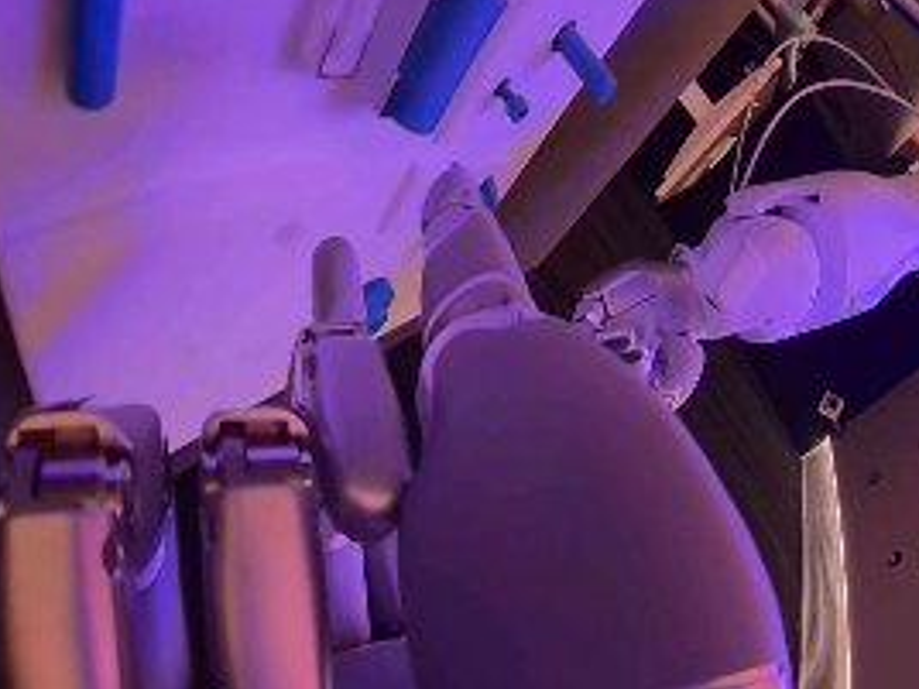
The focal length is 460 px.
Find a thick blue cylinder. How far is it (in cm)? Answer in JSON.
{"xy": [468, 8], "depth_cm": 14.7}
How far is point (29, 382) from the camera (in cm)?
15.0
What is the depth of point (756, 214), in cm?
31.9
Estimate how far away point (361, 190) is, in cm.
25.2
